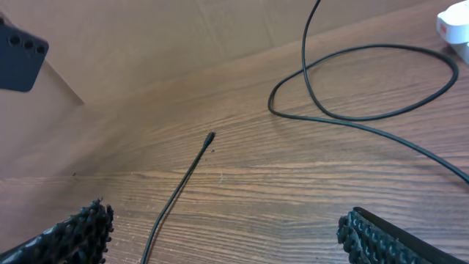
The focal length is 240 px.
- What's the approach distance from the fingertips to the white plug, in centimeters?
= 24.3
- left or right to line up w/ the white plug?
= right
